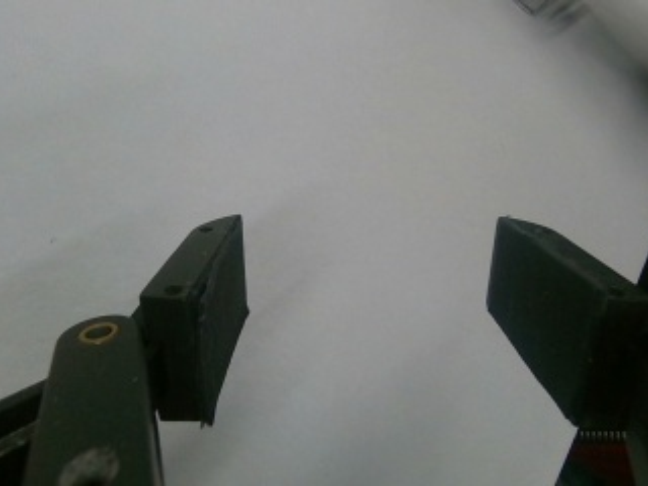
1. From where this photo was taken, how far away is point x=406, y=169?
0.210 m
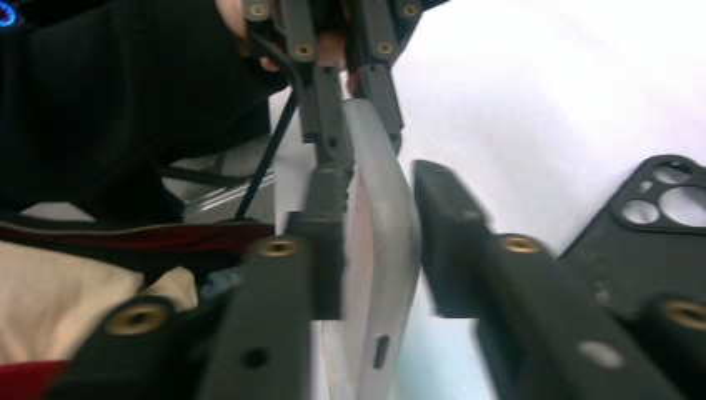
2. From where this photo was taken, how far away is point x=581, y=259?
0.209 m
